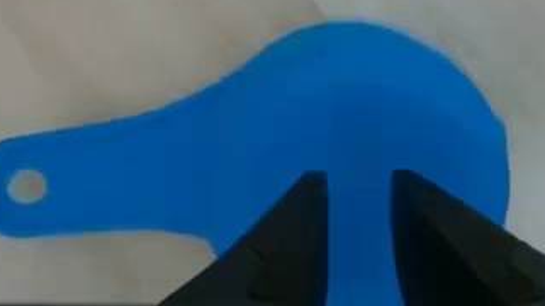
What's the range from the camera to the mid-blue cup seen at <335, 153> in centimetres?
It's roughly 12.1 cm from the lens.
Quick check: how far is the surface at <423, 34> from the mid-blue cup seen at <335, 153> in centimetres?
Around 6.2 cm, point to point.
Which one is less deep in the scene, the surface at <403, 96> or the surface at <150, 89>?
Closer: the surface at <403, 96>
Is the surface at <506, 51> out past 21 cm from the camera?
No.
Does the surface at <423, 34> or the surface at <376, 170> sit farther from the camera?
The surface at <423, 34>, it's more distant.
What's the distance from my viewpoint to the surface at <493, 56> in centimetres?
Depth: 16.0 cm.
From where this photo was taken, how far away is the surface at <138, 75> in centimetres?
17.0 cm.
